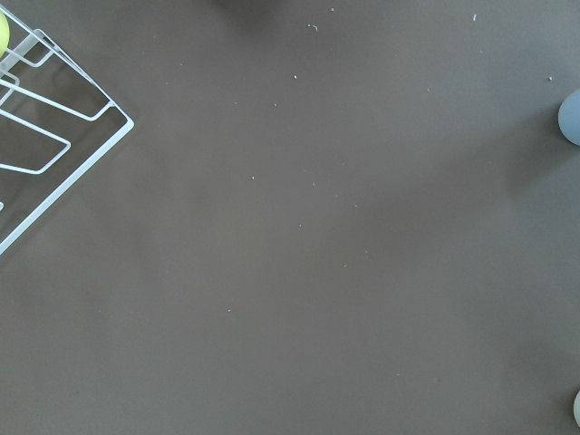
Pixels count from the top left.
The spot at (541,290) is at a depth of 0.421 meters.
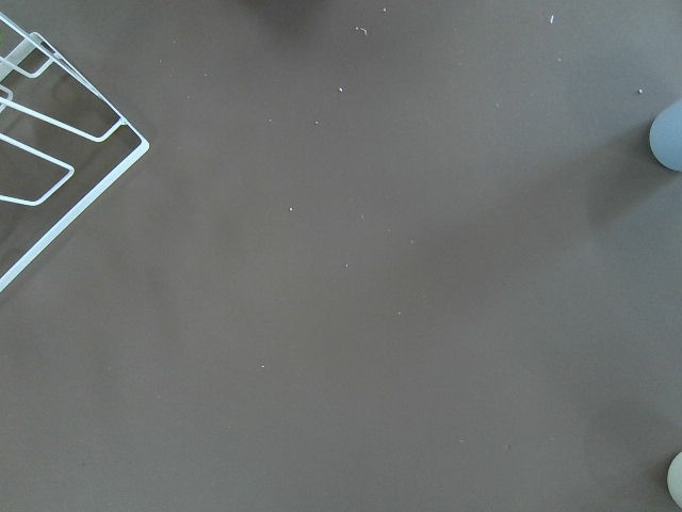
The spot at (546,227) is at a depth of 0.423 meters.
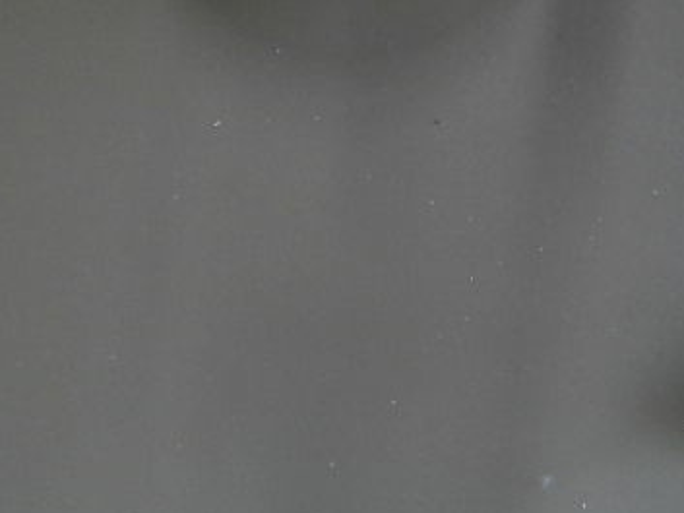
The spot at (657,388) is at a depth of 0.289 meters.
